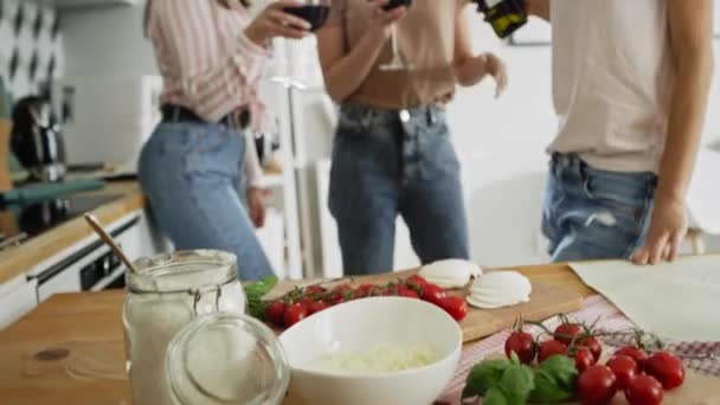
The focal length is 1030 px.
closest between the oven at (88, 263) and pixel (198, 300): Pixel (198, 300).
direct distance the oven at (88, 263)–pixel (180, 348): 1.69 meters.
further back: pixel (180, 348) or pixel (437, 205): Pixel (437, 205).
